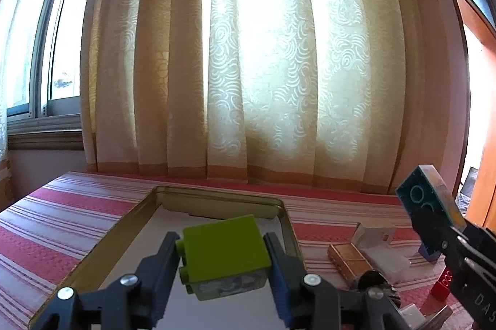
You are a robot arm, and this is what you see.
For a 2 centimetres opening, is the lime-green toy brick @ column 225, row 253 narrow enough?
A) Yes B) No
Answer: B) No
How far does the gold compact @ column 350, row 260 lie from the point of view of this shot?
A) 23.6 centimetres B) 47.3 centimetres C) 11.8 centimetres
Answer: A) 23.6 centimetres
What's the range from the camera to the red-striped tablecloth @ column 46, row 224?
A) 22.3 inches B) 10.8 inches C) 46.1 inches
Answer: B) 10.8 inches
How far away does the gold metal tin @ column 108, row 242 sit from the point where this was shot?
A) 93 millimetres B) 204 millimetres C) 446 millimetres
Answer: B) 204 millimetres
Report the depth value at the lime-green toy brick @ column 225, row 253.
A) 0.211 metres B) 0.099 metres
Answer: B) 0.099 metres
